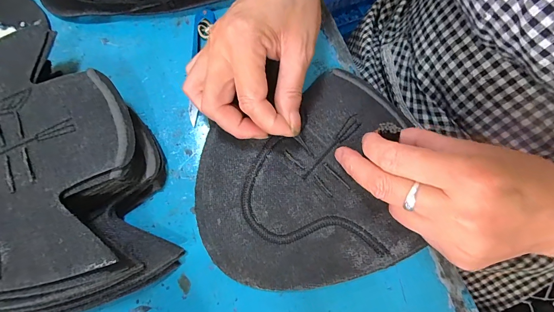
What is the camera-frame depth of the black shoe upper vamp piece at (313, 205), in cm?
22.1
